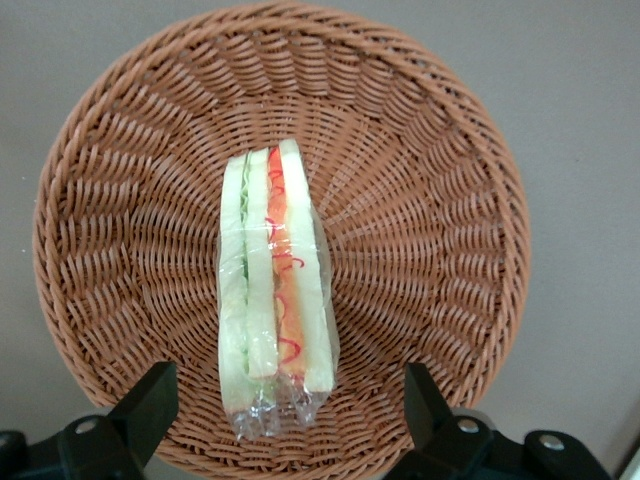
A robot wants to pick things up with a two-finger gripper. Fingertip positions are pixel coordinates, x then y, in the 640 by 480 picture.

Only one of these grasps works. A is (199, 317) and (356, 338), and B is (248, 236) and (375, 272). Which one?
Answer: A

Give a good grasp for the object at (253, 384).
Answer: [[205, 328], [346, 285]]

